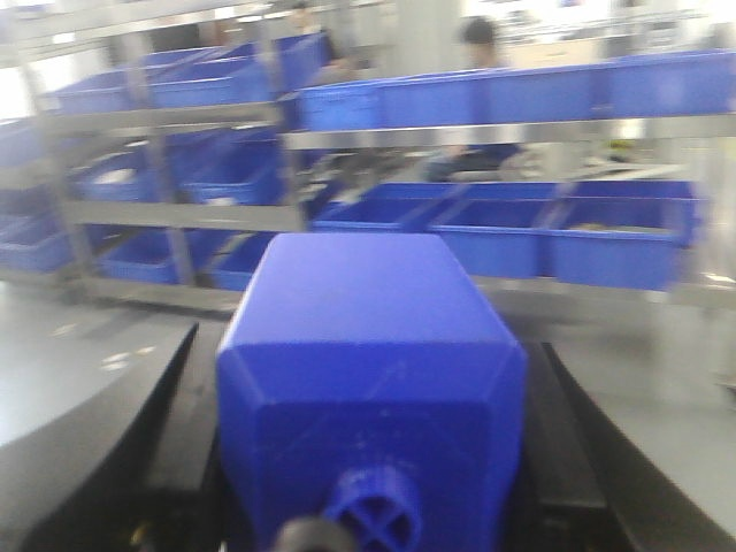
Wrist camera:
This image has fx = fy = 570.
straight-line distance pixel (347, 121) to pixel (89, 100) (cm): 132.1
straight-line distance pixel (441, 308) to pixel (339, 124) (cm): 201.5
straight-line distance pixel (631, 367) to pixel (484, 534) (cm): 214.2
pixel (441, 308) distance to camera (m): 0.090
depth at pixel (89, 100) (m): 2.587
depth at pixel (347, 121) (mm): 2027
